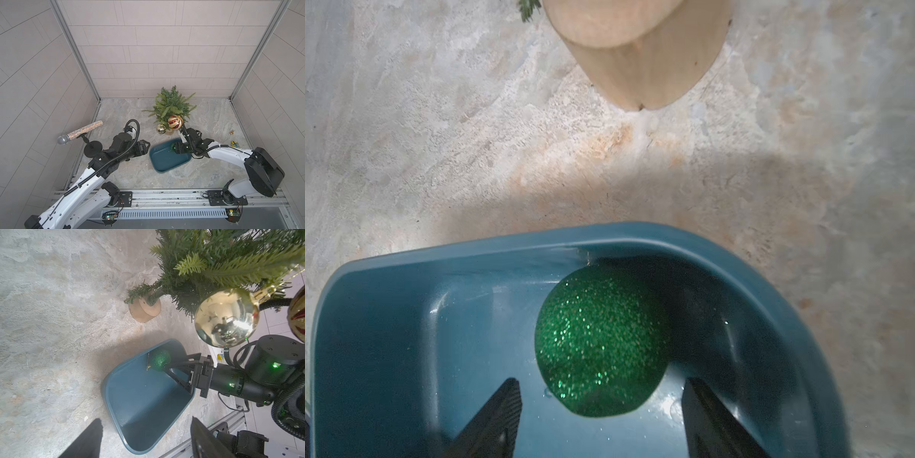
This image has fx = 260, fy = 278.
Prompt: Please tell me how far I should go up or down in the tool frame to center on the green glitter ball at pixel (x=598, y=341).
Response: Estimate: 1.2cm up.

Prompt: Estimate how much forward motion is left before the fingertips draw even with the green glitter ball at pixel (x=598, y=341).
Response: 1.0cm along the approach axis.

